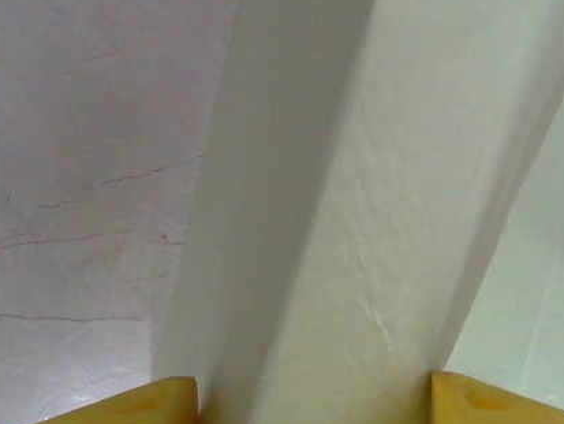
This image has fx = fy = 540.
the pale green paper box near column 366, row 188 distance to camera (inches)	3
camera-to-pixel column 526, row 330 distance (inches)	8
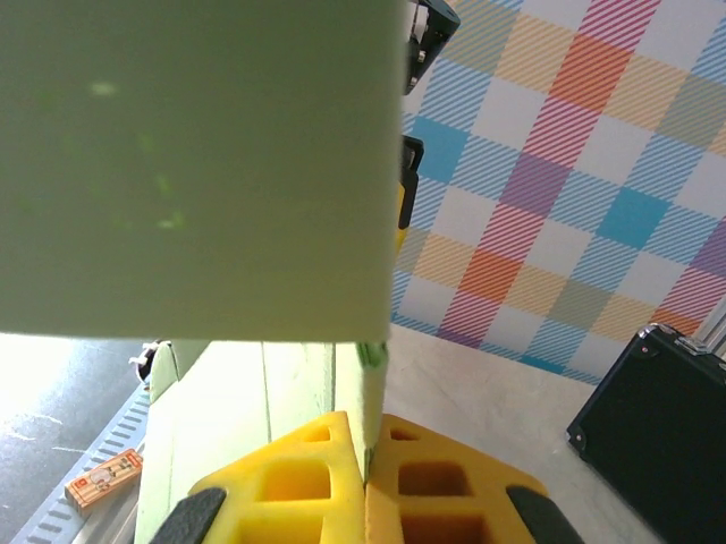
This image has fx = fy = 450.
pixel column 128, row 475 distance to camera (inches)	15
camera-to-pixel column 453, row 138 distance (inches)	28
